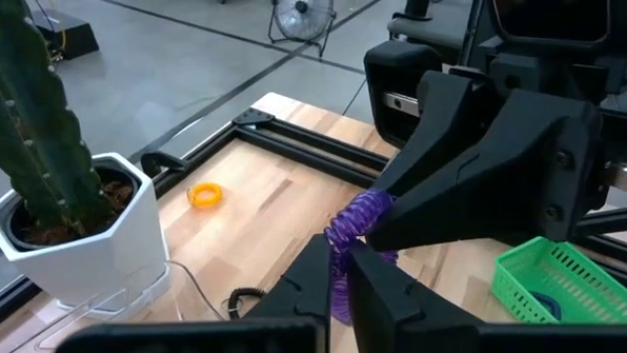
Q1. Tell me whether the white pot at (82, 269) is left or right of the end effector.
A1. left

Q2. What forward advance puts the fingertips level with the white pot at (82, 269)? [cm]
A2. approximately 17.0cm

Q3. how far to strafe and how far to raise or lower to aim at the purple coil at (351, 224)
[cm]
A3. right by 0.2cm / up by 1.0cm

